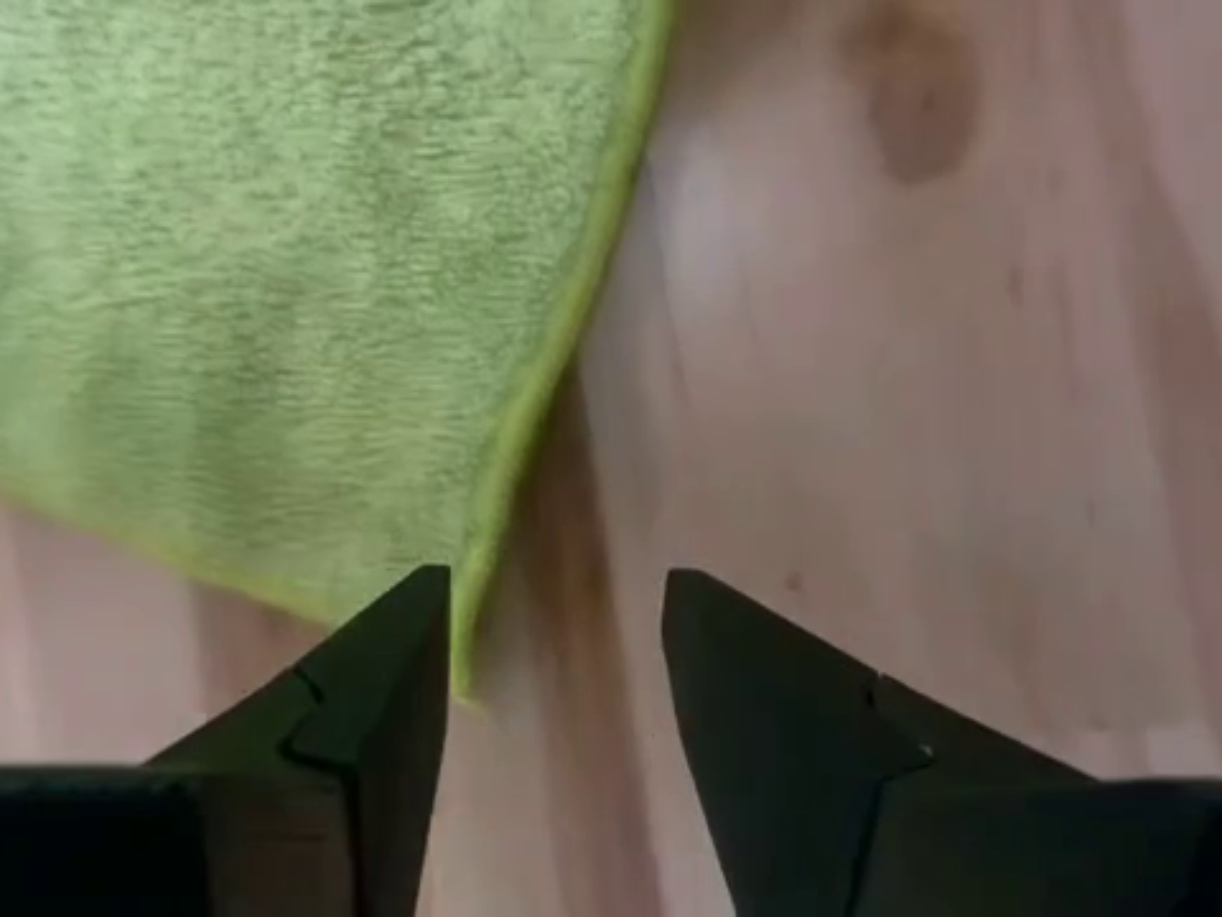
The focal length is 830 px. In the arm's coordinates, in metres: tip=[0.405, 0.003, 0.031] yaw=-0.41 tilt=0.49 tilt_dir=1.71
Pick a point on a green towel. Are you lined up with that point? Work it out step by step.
Green towel: pixel (166, 250)
Going straight down, the gripper lands at: (611, 589)
Error right in the image ≈ -0.088 m
Error up in the image ≈ 0.067 m
Image right, in the arm's axes = (cos(yaw), sin(yaw)) = (cos(-0.41), sin(-0.41)) = (0.917, -0.399)
Image up, in the arm's axes = (-sin(yaw), cos(yaw)) = (0.399, 0.917)
Move = error right × image right + error up × image up = -0.088 × (0.917, -0.399) + 0.067 × (0.399, 0.917) = (-0.054, 0.097) m
Target = tip + move = (0.405, 0.003) + (-0.054, 0.097) = (0.351, 0.100) m
Length of the move = √((-0.054)² + 0.097²) = 0.111 m
Lined up (within 0.02 m)? 0.111 ≥ 0.02, so no
